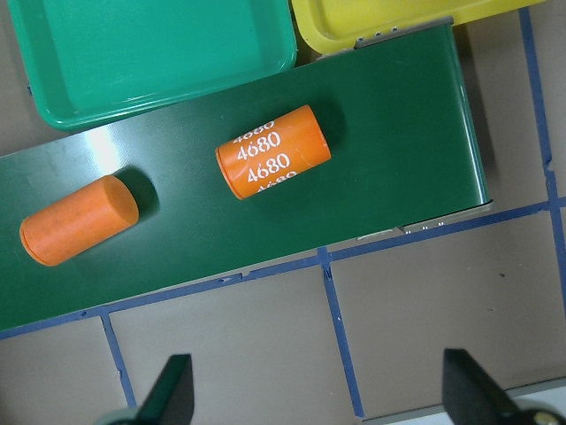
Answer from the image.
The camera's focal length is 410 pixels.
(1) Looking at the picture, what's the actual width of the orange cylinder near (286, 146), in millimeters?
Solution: That'd be about 44 mm.
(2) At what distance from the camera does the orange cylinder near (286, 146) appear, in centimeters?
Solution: That's 30.4 cm.
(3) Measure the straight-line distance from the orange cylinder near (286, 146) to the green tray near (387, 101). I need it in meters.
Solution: It's about 0.097 m.
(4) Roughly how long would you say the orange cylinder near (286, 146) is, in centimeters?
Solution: Roughly 8.0 cm.
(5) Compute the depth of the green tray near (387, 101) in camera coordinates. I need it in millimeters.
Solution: 334 mm, roughly.
